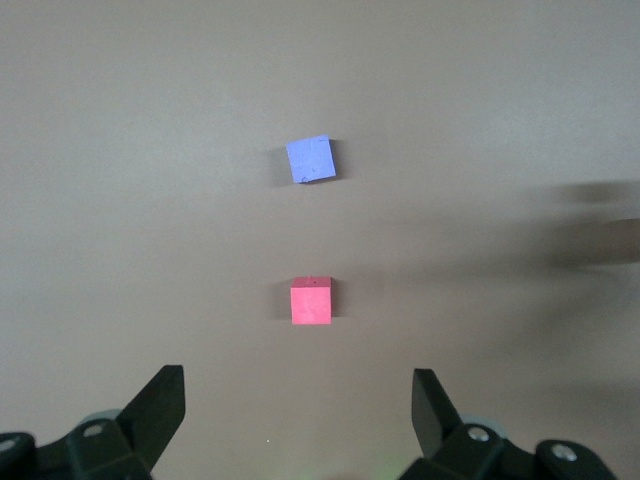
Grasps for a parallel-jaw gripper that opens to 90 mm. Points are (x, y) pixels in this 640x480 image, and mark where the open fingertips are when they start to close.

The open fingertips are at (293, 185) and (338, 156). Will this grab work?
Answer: Yes

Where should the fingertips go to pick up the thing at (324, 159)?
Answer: [[285, 165], [338, 154]]

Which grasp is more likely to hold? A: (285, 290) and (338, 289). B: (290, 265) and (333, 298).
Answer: A

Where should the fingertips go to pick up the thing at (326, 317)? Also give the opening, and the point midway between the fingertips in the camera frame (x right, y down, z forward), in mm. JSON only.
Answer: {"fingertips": [[287, 299], [337, 299]], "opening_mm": 80, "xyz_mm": [-17, 87, 620]}

